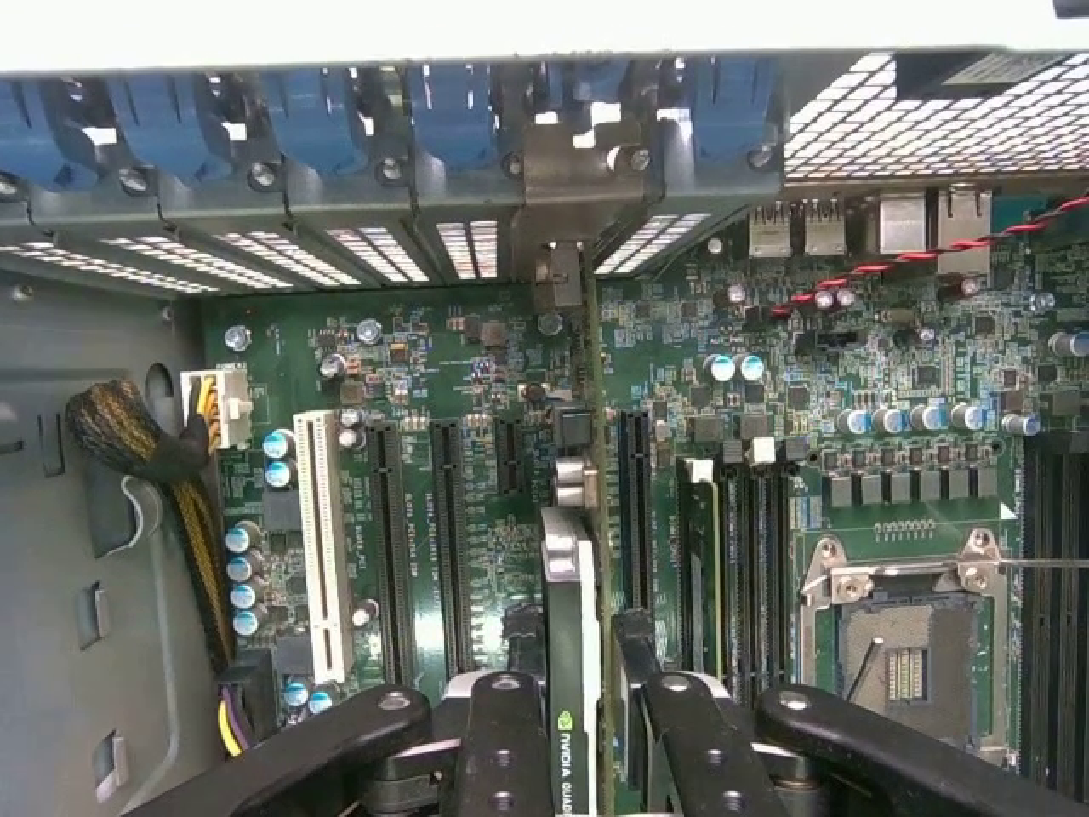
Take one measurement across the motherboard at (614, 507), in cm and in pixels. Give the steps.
Real size: about 27.5 cm
Edge pixels: (225, 517), (1024, 498)
Size in the image = sqrt((1024 - 225)^2 + (517 - 498)^2) = 799 px
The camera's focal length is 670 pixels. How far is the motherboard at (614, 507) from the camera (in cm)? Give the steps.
Distance = focal length * real size / size in the image = 670 * 27.5 / 799 = 23.1 cm
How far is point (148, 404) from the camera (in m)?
0.192
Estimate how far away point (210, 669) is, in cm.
21.7
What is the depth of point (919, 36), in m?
0.072
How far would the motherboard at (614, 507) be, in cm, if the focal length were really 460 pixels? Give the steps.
Distance = focal length * real size / size in the image = 460 * 27.5 / 799 = 15.8 cm
